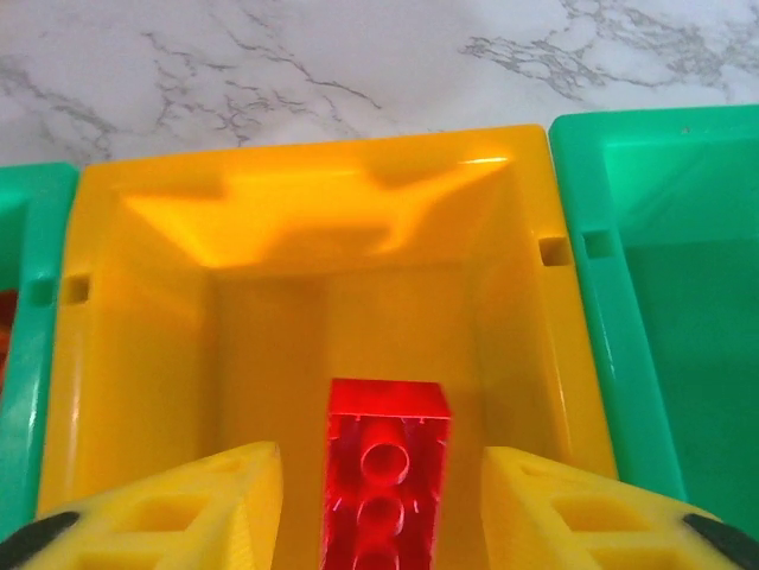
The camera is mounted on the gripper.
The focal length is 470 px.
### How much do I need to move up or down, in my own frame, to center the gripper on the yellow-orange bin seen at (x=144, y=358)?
0.4 centimetres up.

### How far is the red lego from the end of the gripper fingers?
Roughly 0.3 centimetres.

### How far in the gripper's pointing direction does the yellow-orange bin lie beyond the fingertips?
Roughly 3.3 centimetres.

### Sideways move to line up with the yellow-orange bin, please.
6.3 centimetres to the left.

